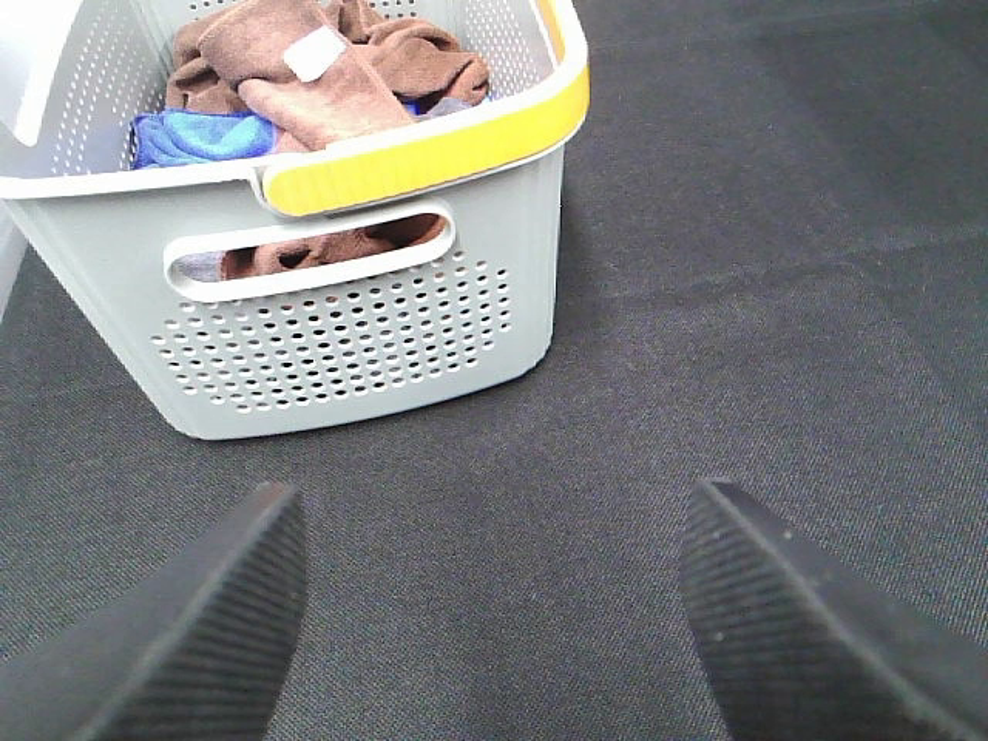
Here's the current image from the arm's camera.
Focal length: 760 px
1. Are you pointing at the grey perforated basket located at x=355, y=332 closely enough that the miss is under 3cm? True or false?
false
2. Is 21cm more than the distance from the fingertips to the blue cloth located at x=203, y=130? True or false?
false
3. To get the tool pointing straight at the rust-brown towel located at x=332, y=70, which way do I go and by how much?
left 9.0cm; up 5.9cm
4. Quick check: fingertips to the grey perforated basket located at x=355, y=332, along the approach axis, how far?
23.8cm
